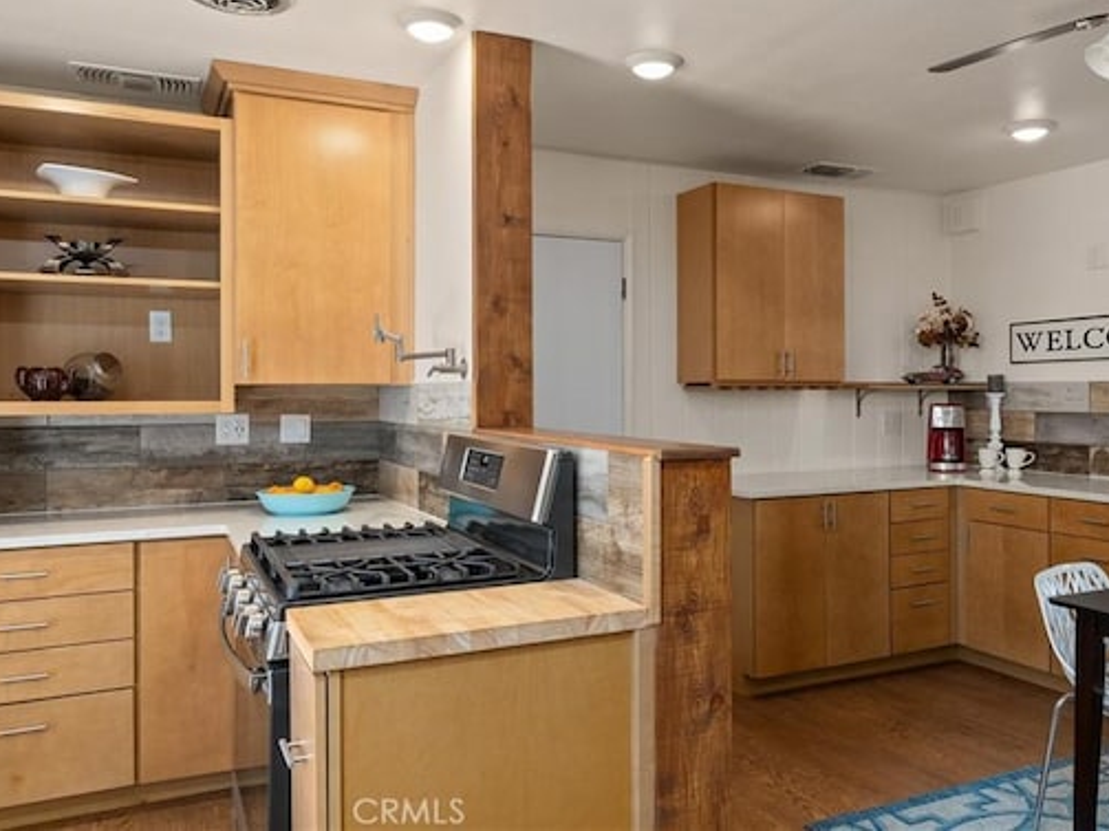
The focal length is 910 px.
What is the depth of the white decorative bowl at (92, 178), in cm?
286.7
